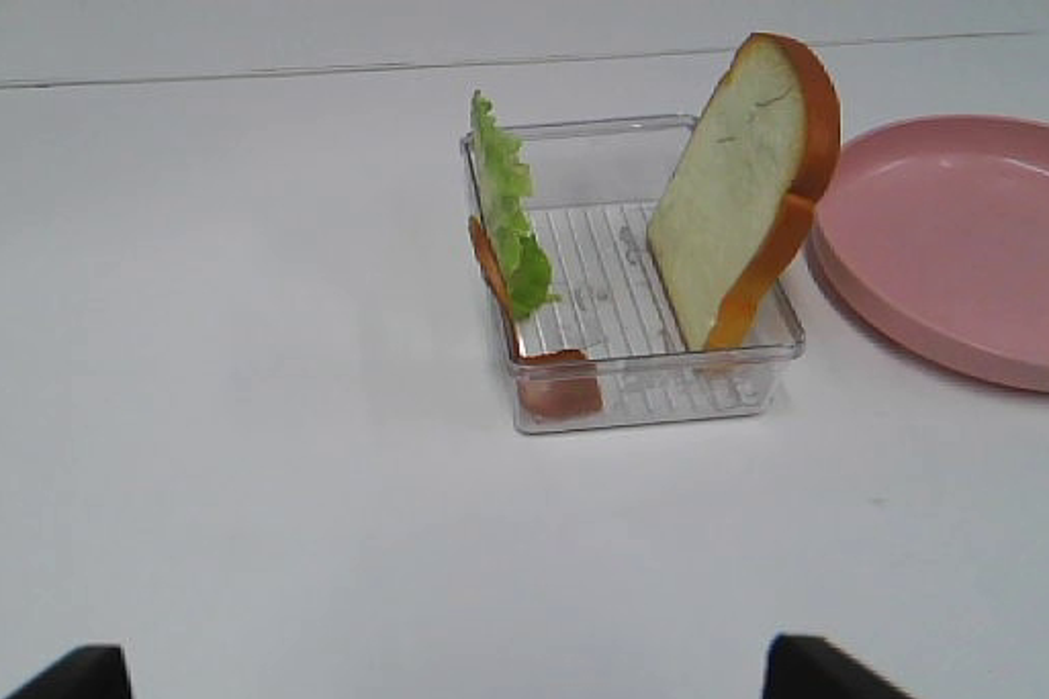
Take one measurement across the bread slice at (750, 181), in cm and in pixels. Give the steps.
Real size ≈ 13.8 cm
Endpoints: (681, 328), (812, 53)
Size in the image = sqrt((812 - 681)^2 + (328 - 53)^2) = 305 px
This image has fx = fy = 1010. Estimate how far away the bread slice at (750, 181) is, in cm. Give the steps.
Distance = focal length * real size / size in the image = 1010 * 13.8 / 305 = 45.7 cm
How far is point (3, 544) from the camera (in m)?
0.436
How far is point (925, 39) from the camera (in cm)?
71.6
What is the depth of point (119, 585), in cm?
42.1
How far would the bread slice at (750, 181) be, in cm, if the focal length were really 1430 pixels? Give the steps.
Distance = focal length * real size / size in the image = 1430 * 13.8 / 305 = 64.7 cm
